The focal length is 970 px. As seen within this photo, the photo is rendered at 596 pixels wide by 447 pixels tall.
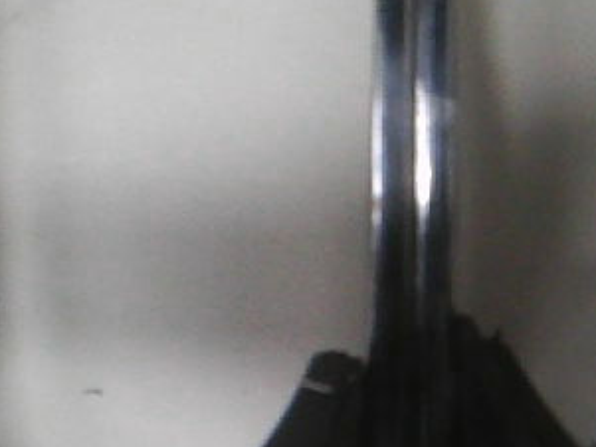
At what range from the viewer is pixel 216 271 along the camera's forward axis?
135mm

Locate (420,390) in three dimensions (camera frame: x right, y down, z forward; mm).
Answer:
(16, 22, 127)

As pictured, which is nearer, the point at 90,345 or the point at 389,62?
the point at 389,62

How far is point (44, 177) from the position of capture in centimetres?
13.6

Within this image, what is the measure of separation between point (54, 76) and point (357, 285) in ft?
0.159

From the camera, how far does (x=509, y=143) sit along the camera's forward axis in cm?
12.2

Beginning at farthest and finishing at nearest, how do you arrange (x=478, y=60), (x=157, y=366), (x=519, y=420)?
(x=157, y=366) > (x=478, y=60) > (x=519, y=420)

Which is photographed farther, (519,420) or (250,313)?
(250,313)

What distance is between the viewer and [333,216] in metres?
0.129

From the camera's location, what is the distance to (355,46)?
0.401 feet

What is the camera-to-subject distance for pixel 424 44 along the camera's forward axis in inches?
4.70

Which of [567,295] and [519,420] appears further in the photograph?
[567,295]

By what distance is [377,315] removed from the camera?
0.420 feet

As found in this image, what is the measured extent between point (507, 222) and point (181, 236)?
44 millimetres

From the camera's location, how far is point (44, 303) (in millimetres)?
141

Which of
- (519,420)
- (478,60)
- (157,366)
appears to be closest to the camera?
(519,420)

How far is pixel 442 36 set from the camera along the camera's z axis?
0.119 m

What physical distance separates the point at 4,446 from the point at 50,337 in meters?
0.019

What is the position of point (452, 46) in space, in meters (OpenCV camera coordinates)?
(0.019, -0.022, 0.119)

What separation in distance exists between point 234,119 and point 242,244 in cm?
1.7

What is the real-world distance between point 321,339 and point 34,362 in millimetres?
41

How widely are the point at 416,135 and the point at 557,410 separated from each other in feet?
0.139

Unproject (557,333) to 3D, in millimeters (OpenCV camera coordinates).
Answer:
(34, 15, 128)
